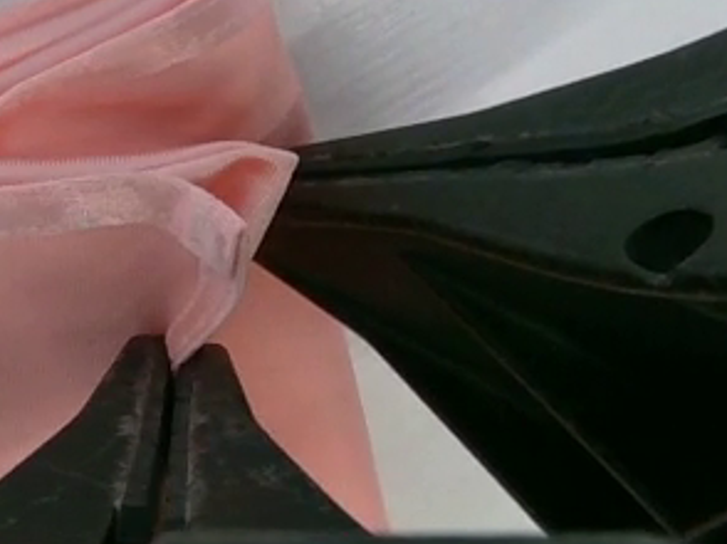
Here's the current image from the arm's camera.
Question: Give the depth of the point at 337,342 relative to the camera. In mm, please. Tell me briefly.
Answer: About 184 millimeters from the camera.

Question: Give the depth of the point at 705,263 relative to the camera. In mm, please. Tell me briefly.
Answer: About 92 millimeters from the camera.

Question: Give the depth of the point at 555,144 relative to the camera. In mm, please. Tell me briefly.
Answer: About 118 millimeters from the camera.

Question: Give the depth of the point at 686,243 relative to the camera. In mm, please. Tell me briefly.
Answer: About 97 millimeters from the camera.

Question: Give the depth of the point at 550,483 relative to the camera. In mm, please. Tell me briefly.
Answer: About 139 millimeters from the camera.

